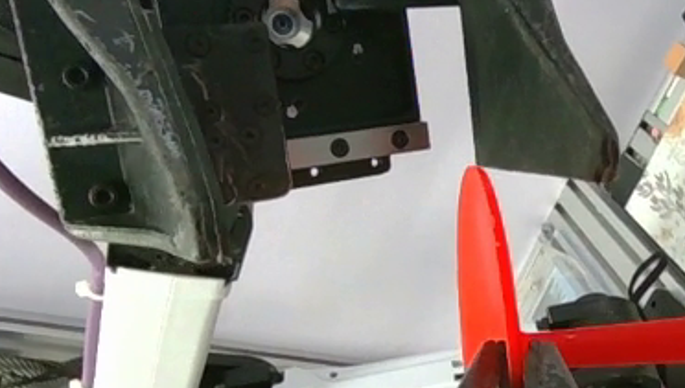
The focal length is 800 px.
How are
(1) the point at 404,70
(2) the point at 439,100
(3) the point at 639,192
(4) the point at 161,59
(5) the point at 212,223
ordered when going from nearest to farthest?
(5) the point at 212,223
(4) the point at 161,59
(1) the point at 404,70
(3) the point at 639,192
(2) the point at 439,100

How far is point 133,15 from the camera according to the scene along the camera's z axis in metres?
0.191

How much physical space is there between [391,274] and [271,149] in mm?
635

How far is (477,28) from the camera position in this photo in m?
0.235

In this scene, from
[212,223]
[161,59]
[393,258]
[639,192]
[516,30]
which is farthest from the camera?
[393,258]

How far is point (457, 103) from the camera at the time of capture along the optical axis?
0.773m

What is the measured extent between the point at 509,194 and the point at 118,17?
0.695m

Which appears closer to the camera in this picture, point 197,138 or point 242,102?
point 197,138

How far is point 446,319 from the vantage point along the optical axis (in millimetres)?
907

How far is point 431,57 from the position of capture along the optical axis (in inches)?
29.40

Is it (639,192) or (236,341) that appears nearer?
(639,192)

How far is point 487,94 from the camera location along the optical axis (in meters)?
0.237

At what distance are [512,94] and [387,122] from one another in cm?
5.5

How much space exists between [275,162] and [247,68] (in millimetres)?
27

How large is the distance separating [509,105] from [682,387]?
40.7cm

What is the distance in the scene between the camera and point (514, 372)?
0.402ft

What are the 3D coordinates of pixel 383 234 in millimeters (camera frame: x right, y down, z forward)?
(45, 42, 835)

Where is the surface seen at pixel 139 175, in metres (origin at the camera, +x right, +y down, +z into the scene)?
(-0.045, -0.004, 0.200)

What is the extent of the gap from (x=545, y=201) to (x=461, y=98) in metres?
0.165

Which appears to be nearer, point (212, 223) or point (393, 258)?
point (212, 223)

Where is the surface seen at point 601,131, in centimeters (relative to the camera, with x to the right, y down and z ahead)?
(6.1, -1.5, 18.4)

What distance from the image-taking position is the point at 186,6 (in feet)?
0.814

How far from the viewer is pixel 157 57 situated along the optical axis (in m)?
0.182
